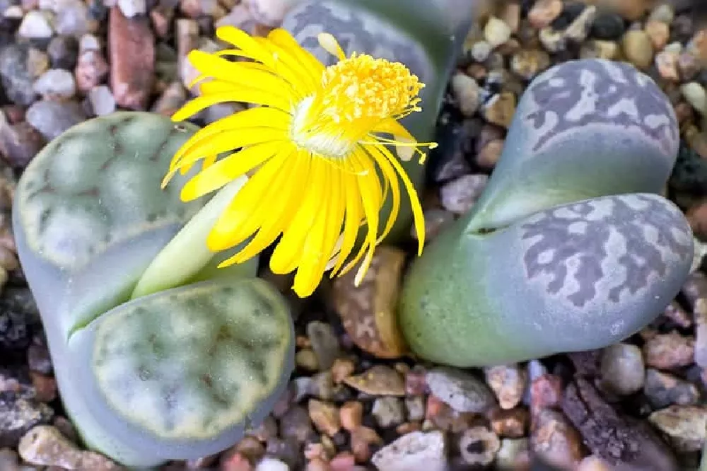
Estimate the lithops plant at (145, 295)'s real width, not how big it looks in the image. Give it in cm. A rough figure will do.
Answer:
2cm, roughly.
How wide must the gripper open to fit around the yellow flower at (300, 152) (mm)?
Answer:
23mm wide.
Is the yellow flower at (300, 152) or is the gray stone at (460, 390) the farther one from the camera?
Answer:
The gray stone lies farther out.
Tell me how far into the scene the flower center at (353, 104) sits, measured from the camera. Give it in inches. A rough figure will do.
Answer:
Somewhere near 4in.
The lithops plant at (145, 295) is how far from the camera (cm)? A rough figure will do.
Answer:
Roughly 12cm from the viewpoint.
